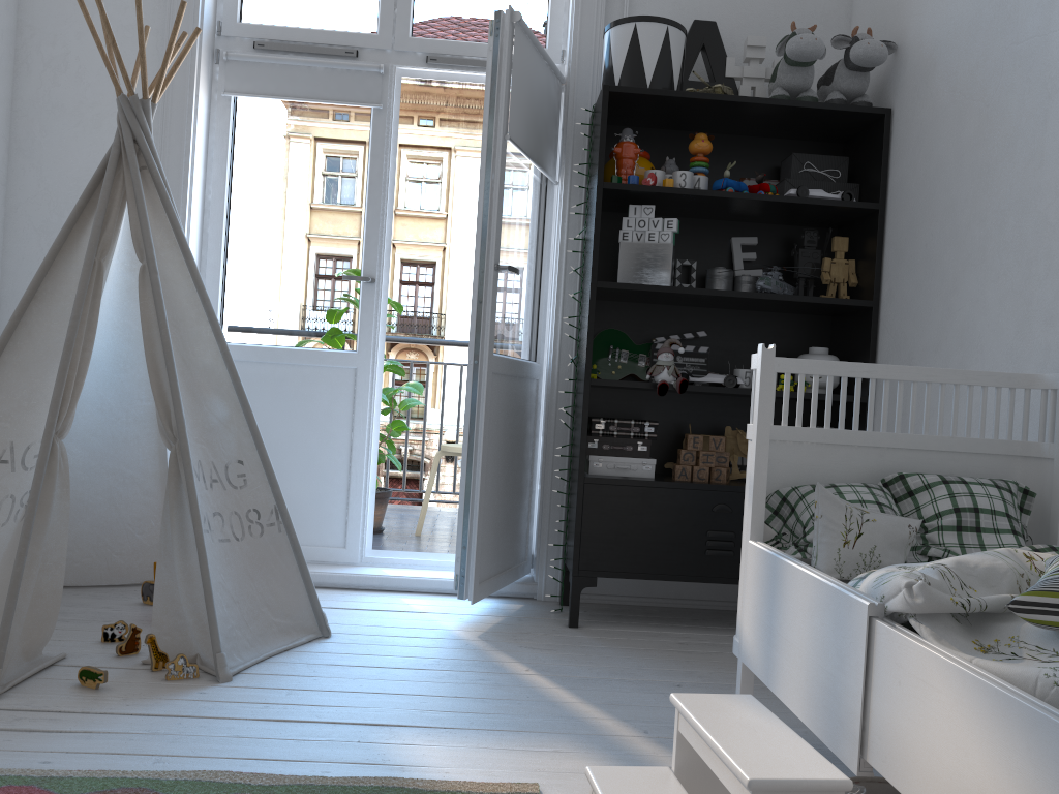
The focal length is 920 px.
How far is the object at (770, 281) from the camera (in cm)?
300.3
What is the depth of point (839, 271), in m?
2.977
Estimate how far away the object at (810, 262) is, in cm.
306.1
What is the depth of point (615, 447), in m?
2.984
